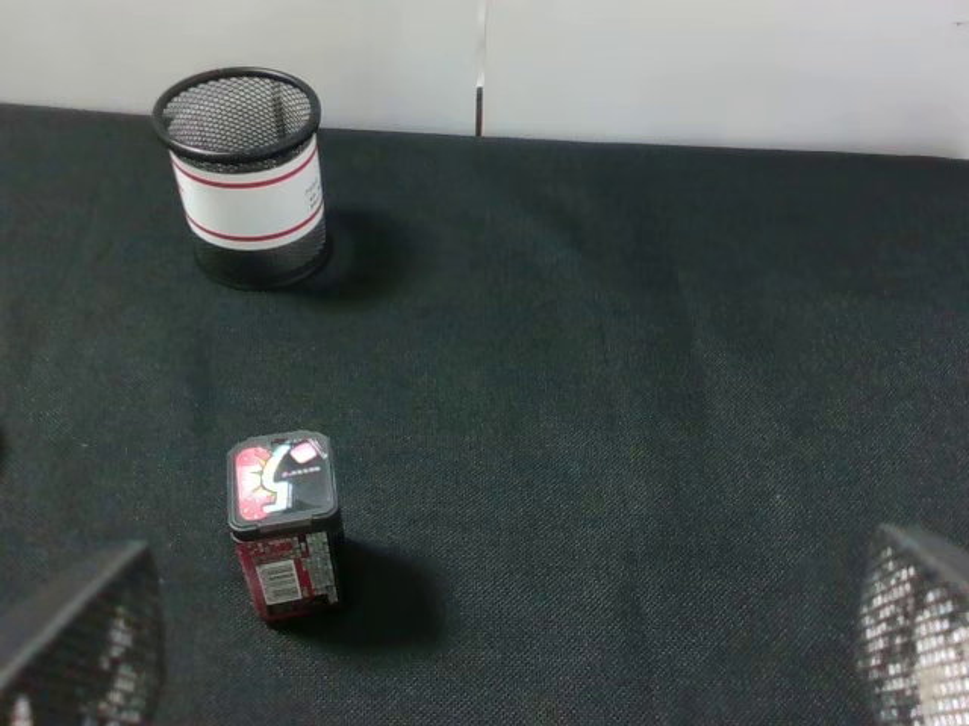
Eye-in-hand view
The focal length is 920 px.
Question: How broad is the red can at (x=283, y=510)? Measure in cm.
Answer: 4.0 cm

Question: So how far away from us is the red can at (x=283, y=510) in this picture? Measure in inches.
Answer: 13.8 in

